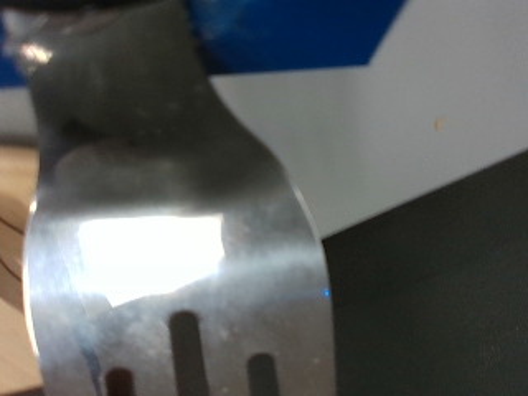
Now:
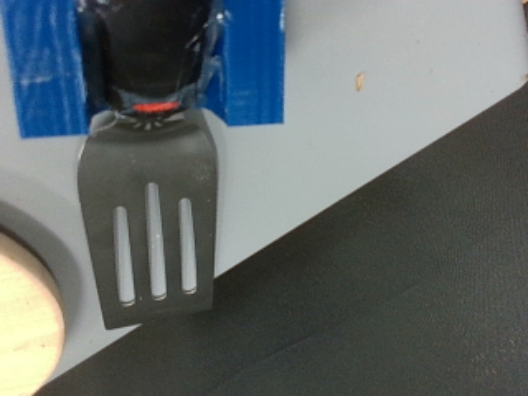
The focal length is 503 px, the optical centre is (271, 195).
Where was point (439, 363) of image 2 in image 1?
[452, 338]
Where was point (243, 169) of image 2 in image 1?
[341, 173]
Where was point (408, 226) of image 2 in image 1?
[438, 225]
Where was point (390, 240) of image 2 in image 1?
[421, 234]
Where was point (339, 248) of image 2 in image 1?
[376, 235]
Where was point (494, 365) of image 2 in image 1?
[497, 344]
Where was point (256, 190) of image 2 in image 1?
[346, 189]
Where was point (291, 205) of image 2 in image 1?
[367, 202]
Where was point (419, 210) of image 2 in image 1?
[450, 212]
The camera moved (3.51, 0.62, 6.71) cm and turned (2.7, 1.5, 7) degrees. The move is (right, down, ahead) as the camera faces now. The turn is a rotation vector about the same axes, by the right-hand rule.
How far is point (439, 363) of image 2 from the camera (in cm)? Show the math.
In image 1: (452, 338)
Lens distortion: small
Without the rotation = (452, 338) rotated by (-2.7, -1.5, -7) degrees = (457, 340)
Shift in y = 340 - 363 = -23 px
Pixels from centre = 340 - 195 = 145 px
Depth = (focal length · move down - pixels from centre · move ahead) / shift = (503 · 0.62 - 145 · 6.71) / (-23) = (311.86 - 972.95) / (-23) = -661.09 / (-23) = 28.7 cm
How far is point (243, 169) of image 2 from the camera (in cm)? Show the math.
In image 1: (341, 173)
Lens distortion: small
Without the rotation = (341, 173) rotated by (-2.7, -1.5, -7) degrees = (326, 189)
Shift in x = 326 - 243 = 83 px
Pixels from centre = 326 - 271 = 55 px
Depth = (focal length · move right - pixels from centre · move ahead) / shift = (503 · 3.51 - 55 · 6.71) / 83 = (1765.53 - 369.05) / 83 = 1396.48 / 83 = 16.8 cm
